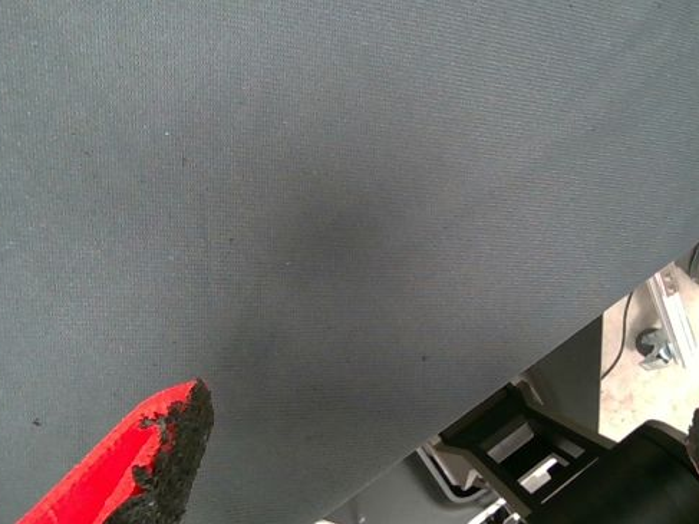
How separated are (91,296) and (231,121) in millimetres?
59

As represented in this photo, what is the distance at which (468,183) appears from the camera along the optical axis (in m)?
0.172

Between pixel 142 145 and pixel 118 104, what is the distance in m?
0.011

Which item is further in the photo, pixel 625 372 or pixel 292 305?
pixel 625 372

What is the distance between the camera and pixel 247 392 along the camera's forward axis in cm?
16.7

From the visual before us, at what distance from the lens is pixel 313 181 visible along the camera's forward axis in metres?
0.161

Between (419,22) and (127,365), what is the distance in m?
0.126

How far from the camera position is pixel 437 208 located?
17.1 centimetres

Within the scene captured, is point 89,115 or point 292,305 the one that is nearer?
point 89,115

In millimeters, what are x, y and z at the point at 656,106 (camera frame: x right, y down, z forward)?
(105, -53, 182)

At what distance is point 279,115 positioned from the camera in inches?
6.12

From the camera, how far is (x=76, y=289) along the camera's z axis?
15.2 centimetres

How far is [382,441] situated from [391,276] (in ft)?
0.181

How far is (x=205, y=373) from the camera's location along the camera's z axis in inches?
6.44

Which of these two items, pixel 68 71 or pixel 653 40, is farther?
pixel 653 40

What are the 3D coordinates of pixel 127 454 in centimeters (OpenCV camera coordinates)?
(-3.0, 2.7, 7.9)

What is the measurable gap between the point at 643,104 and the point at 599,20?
0.105ft

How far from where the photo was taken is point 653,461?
420 mm

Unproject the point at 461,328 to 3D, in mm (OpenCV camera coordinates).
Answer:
(37, 22, 180)

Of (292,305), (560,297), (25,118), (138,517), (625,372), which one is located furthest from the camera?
(625,372)

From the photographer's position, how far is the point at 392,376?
0.582 ft

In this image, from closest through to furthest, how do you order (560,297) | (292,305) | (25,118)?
(25,118)
(292,305)
(560,297)

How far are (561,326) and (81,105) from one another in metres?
0.159
